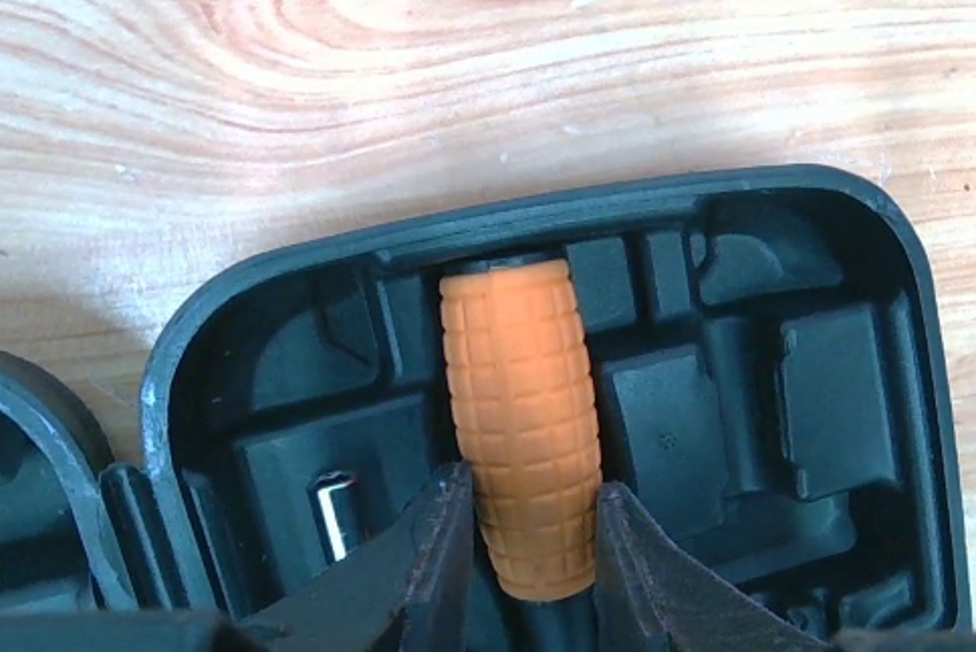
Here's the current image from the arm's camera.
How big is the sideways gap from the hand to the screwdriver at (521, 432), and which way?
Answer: It's 0.002 meters to the left.
